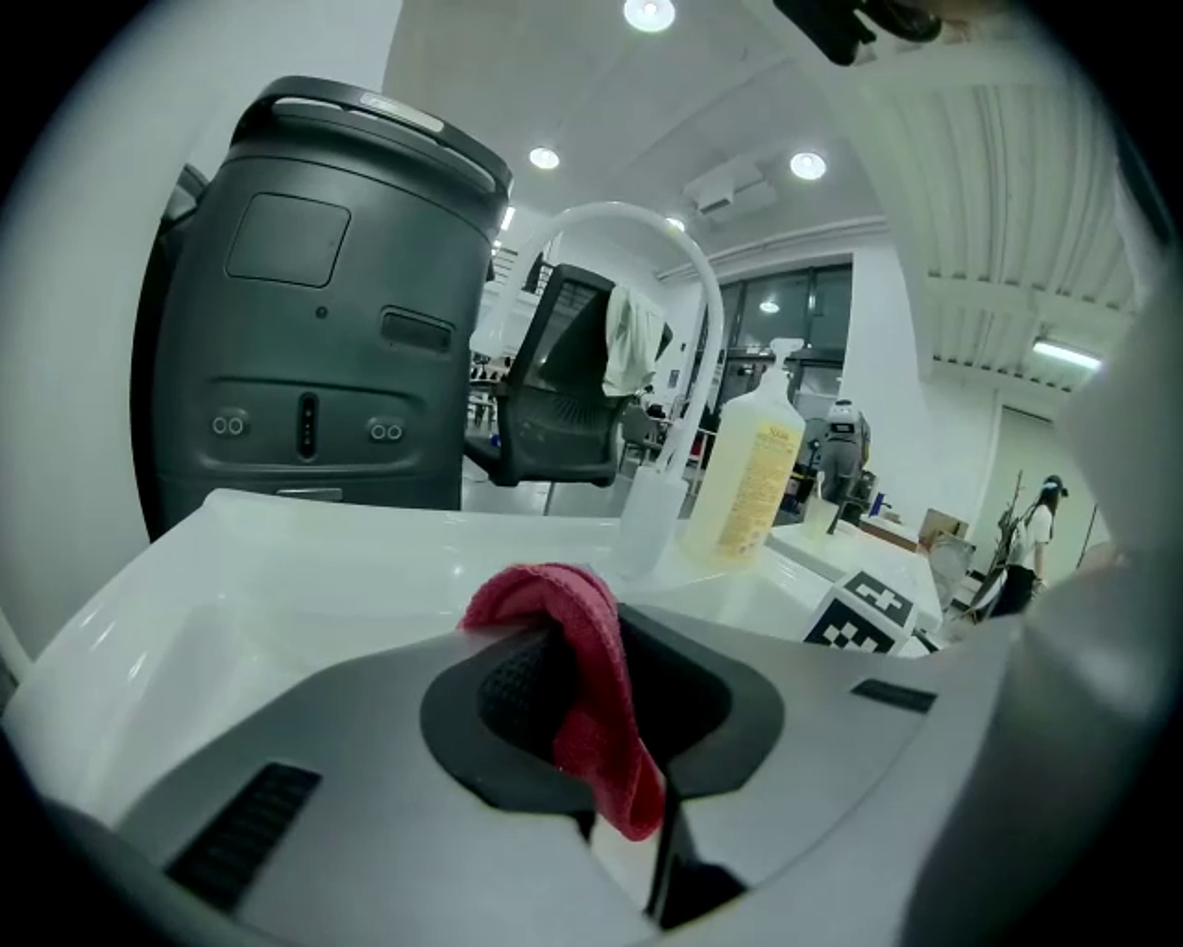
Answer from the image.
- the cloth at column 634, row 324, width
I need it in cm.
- 13.5 cm
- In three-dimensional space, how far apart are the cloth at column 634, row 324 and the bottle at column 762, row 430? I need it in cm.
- 51.8 cm
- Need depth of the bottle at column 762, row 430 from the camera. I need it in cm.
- 29.7 cm
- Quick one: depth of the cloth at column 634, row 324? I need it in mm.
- 680 mm
